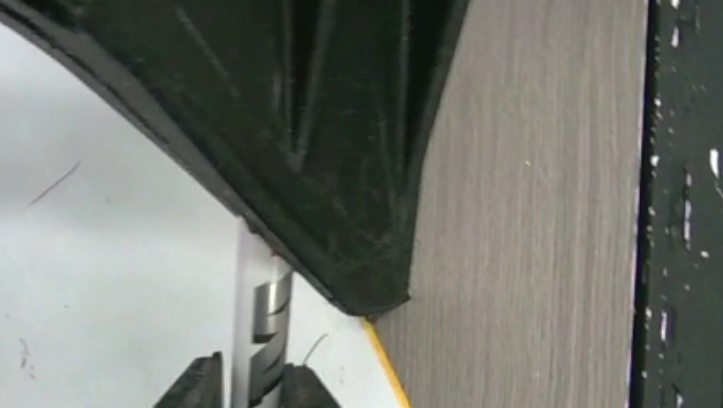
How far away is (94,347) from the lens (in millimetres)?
277

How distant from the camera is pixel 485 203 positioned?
1.386ft

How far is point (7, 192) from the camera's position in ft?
0.922

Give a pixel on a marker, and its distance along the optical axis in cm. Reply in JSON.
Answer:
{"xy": [262, 369], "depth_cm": 13.0}

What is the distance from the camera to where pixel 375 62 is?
11.8cm

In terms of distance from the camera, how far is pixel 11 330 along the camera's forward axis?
25.6 centimetres

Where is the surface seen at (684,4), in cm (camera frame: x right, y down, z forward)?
(17.0, -10.5, 43.2)

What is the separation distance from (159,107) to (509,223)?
1.120 ft

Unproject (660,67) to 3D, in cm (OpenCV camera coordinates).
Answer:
(15.8, -7.1, 42.9)

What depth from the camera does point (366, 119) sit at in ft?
0.394

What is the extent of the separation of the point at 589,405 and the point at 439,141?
165 millimetres

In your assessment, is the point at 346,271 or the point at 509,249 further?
the point at 509,249

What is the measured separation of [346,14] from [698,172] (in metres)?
0.357

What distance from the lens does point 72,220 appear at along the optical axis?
0.297 m

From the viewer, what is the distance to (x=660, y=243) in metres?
0.415

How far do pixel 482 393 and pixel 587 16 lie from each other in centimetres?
21.4

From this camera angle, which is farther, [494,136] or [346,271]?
[494,136]

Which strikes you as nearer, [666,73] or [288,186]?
[288,186]
